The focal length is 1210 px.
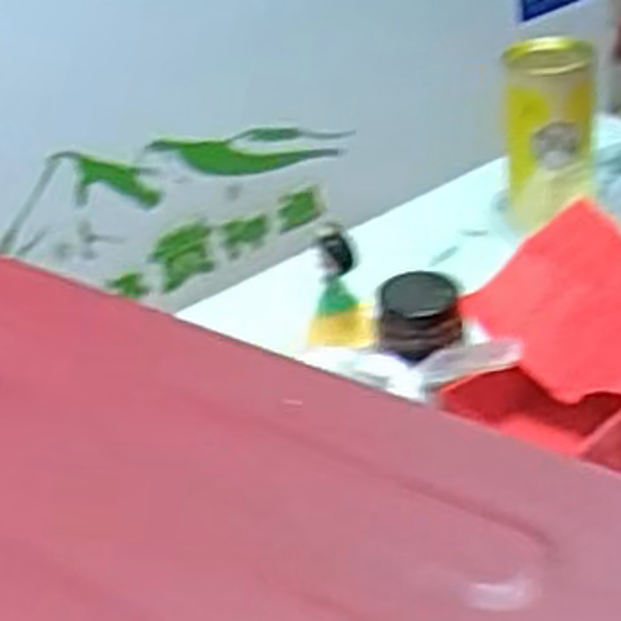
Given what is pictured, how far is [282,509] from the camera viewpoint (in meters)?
0.346

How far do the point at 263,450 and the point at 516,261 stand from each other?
0.614 metres

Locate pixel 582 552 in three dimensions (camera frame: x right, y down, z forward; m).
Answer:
(0.070, 0.063, 0.313)

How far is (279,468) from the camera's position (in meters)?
0.361

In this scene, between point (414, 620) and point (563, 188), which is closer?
point (414, 620)

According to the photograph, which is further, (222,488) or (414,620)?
(222,488)

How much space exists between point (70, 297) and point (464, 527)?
0.198 meters

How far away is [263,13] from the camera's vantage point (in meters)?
1.788

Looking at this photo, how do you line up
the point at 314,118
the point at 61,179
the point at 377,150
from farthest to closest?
the point at 314,118, the point at 377,150, the point at 61,179

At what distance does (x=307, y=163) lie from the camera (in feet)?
5.870

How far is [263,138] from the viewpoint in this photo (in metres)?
1.735

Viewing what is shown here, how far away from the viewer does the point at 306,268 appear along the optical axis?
39.63 inches

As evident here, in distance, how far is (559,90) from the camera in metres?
1.086

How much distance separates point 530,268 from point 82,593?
2.191 feet

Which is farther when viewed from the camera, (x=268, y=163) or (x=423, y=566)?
(x=268, y=163)

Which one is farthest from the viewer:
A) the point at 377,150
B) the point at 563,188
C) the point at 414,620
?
the point at 377,150

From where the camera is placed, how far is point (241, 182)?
1695mm

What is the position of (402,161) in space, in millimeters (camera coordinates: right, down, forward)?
(137, -223, 1808)

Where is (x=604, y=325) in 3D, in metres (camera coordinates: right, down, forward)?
(0.226, 0.012, 0.927)

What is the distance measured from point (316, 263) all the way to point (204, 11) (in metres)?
0.822

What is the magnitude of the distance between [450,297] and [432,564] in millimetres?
588

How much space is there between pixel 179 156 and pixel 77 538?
1.315 meters

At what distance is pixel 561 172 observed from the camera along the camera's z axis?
1130 millimetres
